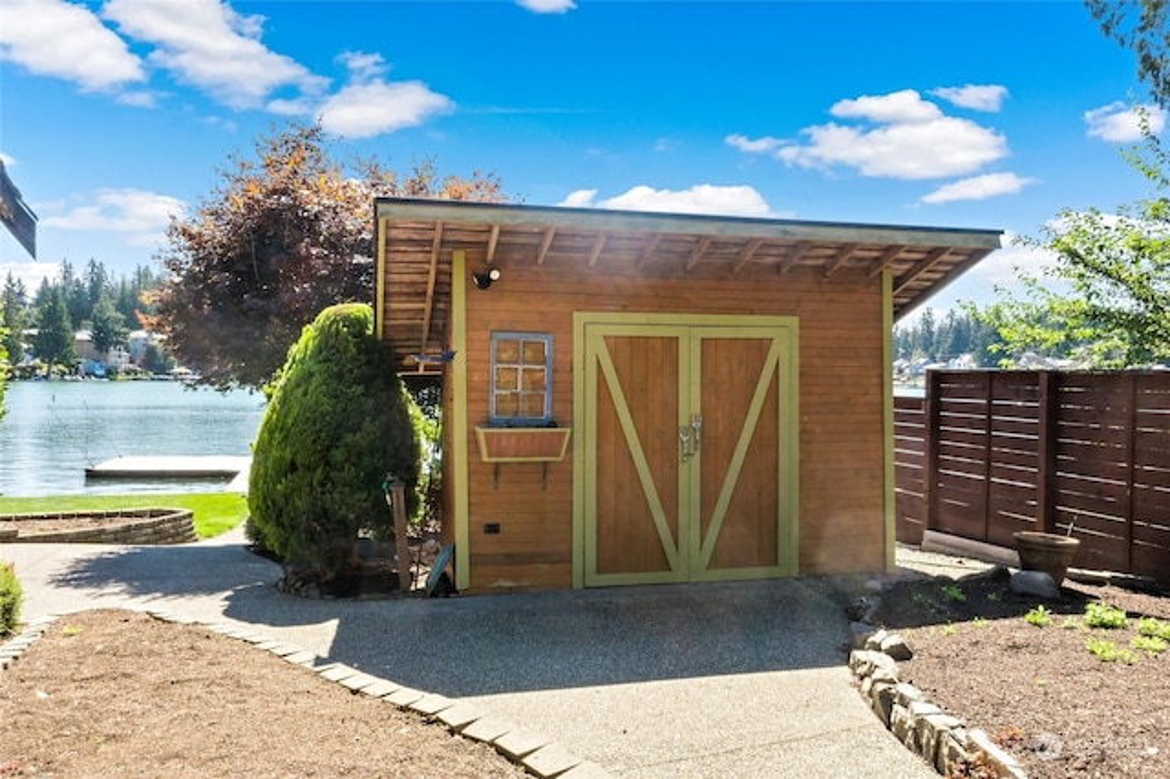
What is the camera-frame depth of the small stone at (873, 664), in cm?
417.2
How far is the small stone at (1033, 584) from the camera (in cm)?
550.4
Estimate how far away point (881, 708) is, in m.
3.717
